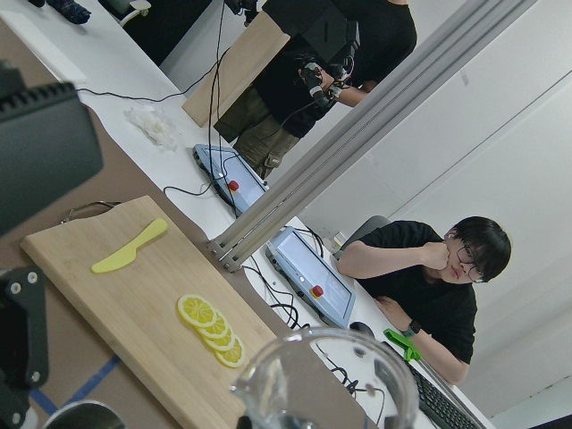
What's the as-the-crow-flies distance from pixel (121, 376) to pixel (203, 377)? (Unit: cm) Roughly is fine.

approximately 10 centimeters

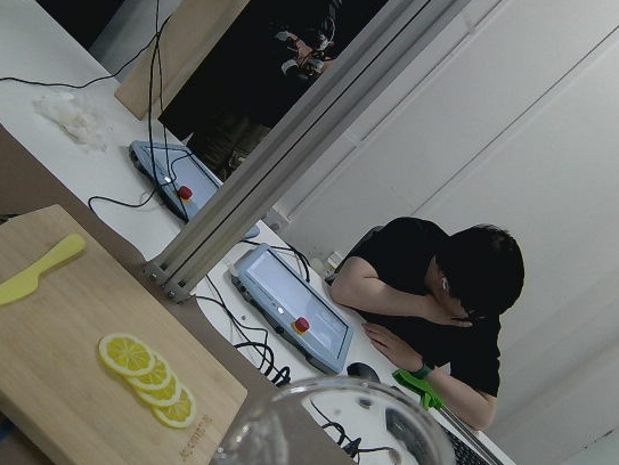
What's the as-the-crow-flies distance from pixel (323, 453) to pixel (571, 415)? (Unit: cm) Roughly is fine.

approximately 189 centimeters

